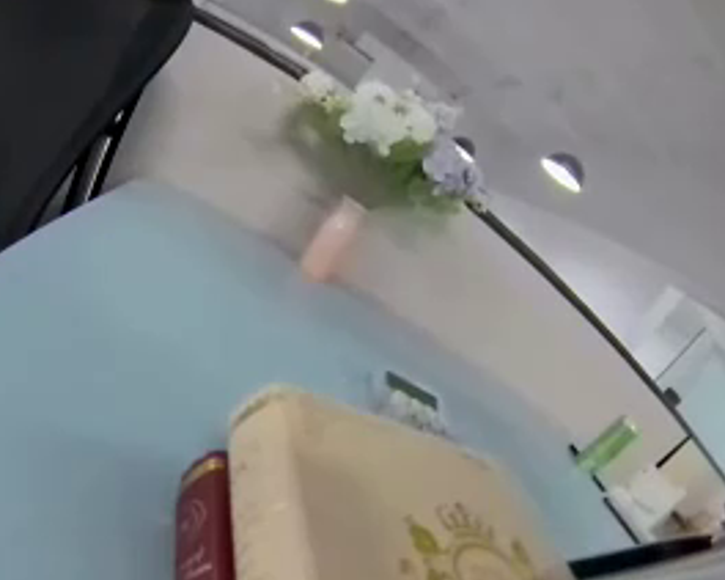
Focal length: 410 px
**I want to know how far the point at (633,292) is from the red book at (201,567). No need to be exact. Tell me briefly.**
~17 feet

**Taking depth into account, what's the distance between the point at (446,89) and the point at (600,177)? No need to be exact. Tell me briefly.**
Approximately 9 feet.

**Which is closer to the camera if you compare the point at (446,94) and the red book at (201,567)? Tell me briefly.**
Going with the red book at (201,567).

**Guess how far the point at (490,166) is from the lens. No need to be exact. Tell me briefly.**
Looks like 22 feet.

**How far from the camera would you say the point at (633,292) is? No need to be exact. Tell me briefly.**
About 14 feet from the camera.

**Is the point at (600,177) in front of the point at (135,394), as seen from the camera? Yes or no?**
no

